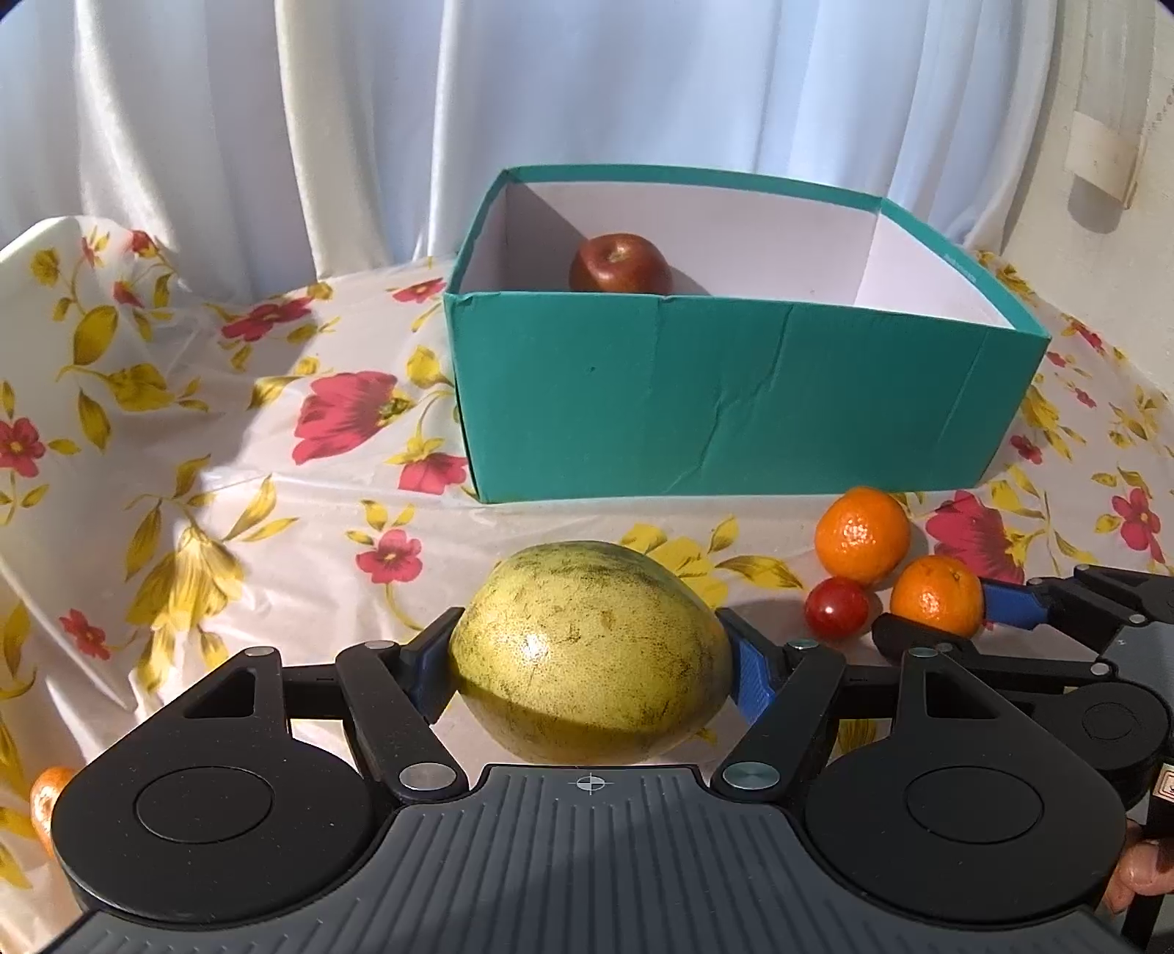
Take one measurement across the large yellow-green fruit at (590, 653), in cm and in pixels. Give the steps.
Real size ≈ 5.8 cm
Edges: (450, 653), (730, 653)
Size in pixels = 730 - 450 = 280 px
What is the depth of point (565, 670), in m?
0.097
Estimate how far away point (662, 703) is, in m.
0.095
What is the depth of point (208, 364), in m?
0.345
